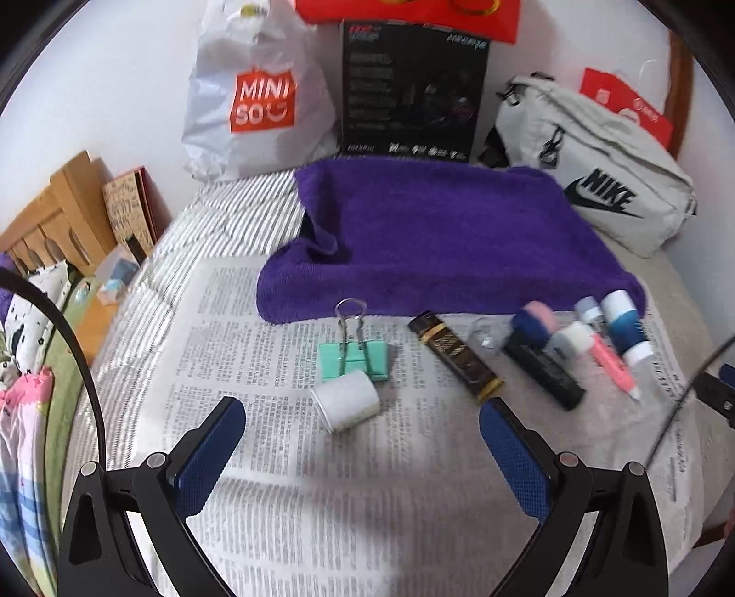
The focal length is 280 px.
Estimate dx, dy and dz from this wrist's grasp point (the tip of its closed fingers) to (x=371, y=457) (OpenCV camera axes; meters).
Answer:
(0.005, 0.044, 0.017)

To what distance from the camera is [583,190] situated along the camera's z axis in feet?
0.94

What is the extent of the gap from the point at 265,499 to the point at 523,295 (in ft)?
0.75

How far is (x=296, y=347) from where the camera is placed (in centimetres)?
19.4

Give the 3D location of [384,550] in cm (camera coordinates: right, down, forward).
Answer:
(1.1, 12.1, 11.1)

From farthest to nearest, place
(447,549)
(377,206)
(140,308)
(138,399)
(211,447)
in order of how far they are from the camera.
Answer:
(377,206) > (140,308) > (138,399) > (447,549) > (211,447)

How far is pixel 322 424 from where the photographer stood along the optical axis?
16.0 cm

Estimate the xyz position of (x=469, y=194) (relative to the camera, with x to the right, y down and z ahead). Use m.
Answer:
(0.135, -0.159, 0.318)

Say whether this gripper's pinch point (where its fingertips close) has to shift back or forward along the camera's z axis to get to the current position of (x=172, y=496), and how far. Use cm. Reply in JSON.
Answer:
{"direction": "back", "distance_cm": 7.8}

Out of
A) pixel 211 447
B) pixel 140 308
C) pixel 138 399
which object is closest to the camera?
pixel 211 447

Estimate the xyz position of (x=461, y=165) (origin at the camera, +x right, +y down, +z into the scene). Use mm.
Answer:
(127, -198, 308)

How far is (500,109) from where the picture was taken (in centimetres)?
33.9

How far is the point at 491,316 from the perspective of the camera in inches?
8.32

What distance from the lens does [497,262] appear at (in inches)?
9.61

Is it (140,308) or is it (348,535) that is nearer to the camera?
(348,535)

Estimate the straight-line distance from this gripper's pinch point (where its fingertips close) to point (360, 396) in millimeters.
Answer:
18

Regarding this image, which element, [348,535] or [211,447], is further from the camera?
[348,535]

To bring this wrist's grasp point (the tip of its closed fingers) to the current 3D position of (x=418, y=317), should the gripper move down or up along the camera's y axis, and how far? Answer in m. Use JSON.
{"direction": "up", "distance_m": 0.036}

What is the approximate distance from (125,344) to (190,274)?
9.6 cm

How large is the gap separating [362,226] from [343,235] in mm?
24

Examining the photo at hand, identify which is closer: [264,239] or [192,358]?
[192,358]

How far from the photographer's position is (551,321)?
0.620ft

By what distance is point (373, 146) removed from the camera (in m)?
0.38

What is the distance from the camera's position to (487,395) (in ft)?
0.54

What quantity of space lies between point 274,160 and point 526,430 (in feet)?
1.35

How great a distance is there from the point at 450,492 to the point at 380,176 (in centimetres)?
32.6

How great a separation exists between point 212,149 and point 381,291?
335 mm
